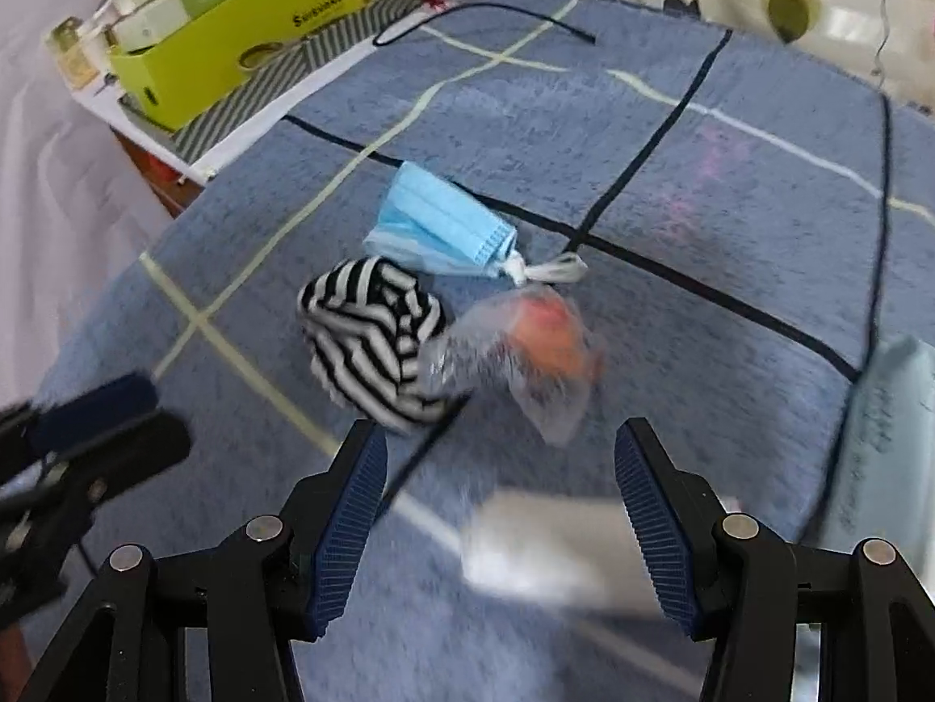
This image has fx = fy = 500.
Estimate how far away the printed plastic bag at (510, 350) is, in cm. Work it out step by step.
True size ≈ 6.5 cm
Edge pixels: (449, 327), (593, 382)
Apparent size = √((593 - 449)² + (382 - 327)²) = 154 px
Depth = focal length · true size / apparent size = 500 · 6.5 / 154 = 21.1 cm
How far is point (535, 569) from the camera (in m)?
0.147
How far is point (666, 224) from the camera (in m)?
0.258
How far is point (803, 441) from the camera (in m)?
0.183
